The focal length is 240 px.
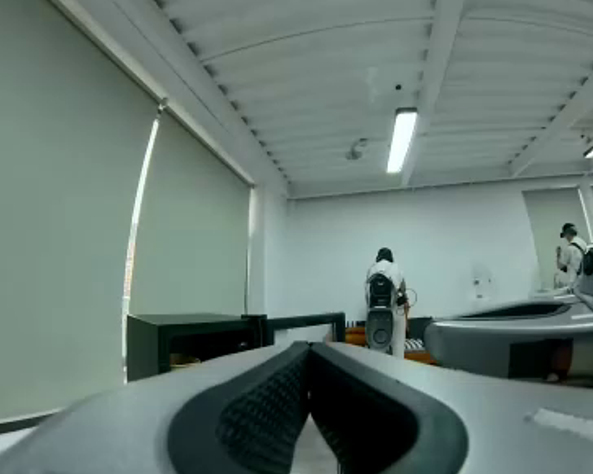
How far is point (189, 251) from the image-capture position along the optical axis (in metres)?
2.03

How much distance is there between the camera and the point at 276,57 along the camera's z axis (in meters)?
1.67

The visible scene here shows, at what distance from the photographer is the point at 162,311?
1664 mm

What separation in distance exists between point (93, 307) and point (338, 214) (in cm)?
335.6

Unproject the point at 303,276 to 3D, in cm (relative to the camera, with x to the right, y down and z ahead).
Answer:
(11.2, 60.4, 376.1)

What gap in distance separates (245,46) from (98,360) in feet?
7.64

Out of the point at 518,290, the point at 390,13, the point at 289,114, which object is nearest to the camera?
the point at 390,13

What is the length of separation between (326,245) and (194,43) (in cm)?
307.0

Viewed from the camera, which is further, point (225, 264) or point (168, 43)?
point (225, 264)

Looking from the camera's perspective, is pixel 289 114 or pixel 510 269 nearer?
pixel 289 114

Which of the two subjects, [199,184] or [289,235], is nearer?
[199,184]

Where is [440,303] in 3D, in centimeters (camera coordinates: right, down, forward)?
(207.0, 98.2, 319.1)

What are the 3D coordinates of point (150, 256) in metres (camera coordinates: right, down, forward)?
(-1.033, 0.145, 1.605)

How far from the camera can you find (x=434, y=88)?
1.70m

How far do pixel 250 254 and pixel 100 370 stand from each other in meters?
2.12

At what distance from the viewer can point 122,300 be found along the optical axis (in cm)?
135.1

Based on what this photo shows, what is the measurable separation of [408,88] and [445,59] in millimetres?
618

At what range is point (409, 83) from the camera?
6.140ft

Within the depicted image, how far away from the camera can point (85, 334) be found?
3.515 ft

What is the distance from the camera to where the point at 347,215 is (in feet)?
12.55

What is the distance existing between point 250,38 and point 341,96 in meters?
1.00

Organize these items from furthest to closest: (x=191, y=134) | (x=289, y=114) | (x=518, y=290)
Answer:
(x=518, y=290)
(x=289, y=114)
(x=191, y=134)

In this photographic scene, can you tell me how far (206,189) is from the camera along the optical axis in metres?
2.29
